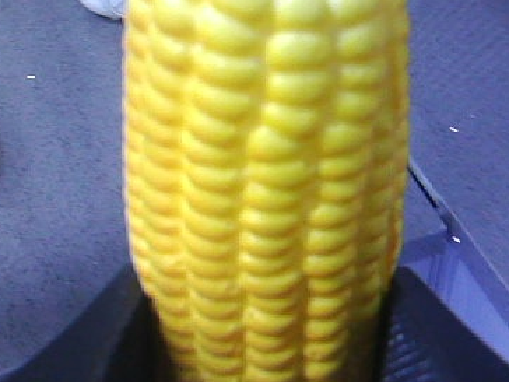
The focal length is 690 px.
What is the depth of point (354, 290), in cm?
9.4
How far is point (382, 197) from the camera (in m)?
0.092
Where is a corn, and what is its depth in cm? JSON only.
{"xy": [267, 25], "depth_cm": 7.6}
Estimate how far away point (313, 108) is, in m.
0.079
